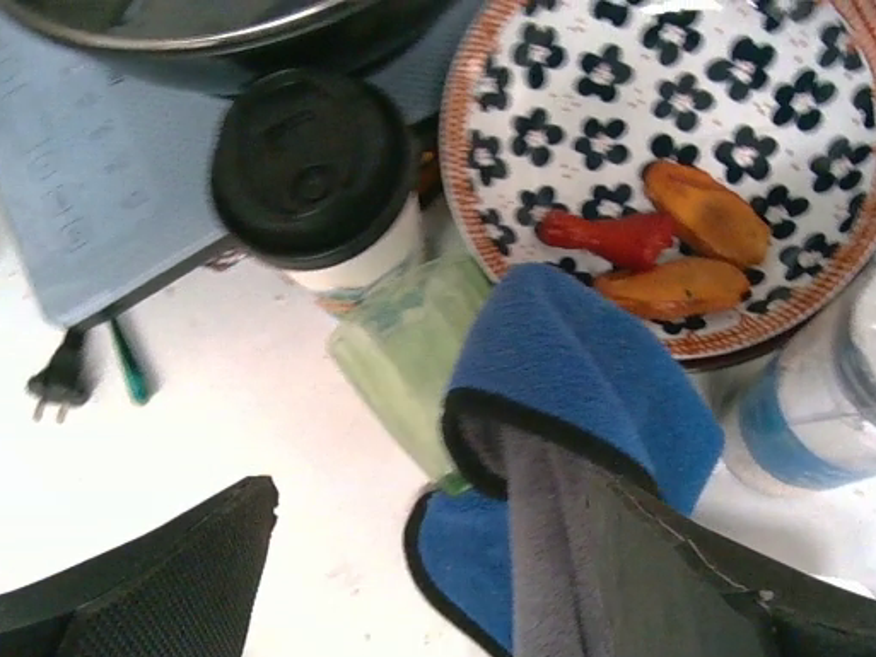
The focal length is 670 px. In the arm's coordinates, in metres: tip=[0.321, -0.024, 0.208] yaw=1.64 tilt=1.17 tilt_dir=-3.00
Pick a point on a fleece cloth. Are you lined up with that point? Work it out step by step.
Fleece cloth: pixel (555, 367)
Spot straight below the gripper: (488, 558)
Gap right in the image ≈ 0.036 m
Gap up in the image ≈ 0.053 m
Image right, in the arm's axes = (cos(yaw), sin(yaw)) = (cos(1.64), sin(1.64)) = (-0.069, 0.998)
Image up, in the arm's axes = (-sin(yaw), cos(yaw)) = (-0.998, -0.069)
Move = gap right * image right + gap up * image up = 0.036 * (-0.069, 0.998) + 0.053 * (-0.998, -0.069) = (-0.055, 0.032) m
New position = tip + move = (0.321, -0.024) + (-0.055, 0.032) = (0.266, 0.008) m
Length of the move = sqrt((-0.055)^2 + 0.032^2) = 0.064 m
Lined up (within 0.02 m)? 0.064 >= 0.02, so no
